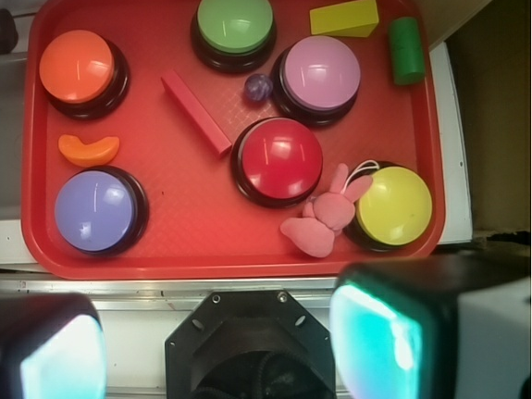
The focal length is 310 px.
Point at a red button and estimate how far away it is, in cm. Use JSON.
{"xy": [277, 160], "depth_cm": 26.7}
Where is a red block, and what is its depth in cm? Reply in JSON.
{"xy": [196, 112], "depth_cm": 28.0}
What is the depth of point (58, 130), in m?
0.304
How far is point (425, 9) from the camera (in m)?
0.290
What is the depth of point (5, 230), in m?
0.306
